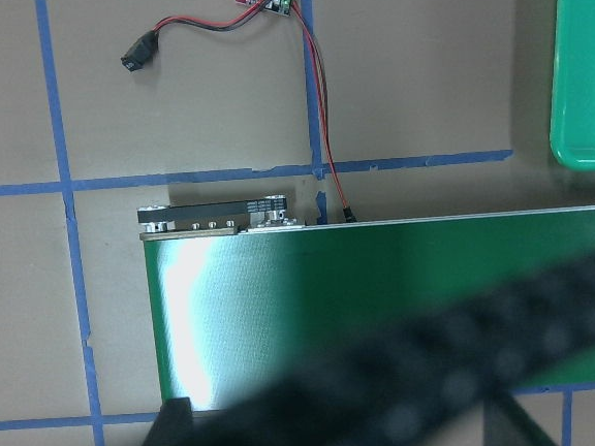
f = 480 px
* **the spot at pixel (535, 60) distance from lens:** 445 millimeters
* **the spot at pixel (67, 233) distance from lens:** 460 millimeters
* **the spot at pixel (427, 13) distance from lens:** 440 millimeters
* **the spot at pixel (471, 74) distance from lens:** 446 millimeters
* **the spot at pixel (11, 218) distance from lens:** 457 millimeters
* **the spot at pixel (202, 158) distance from lens:** 453 millimeters
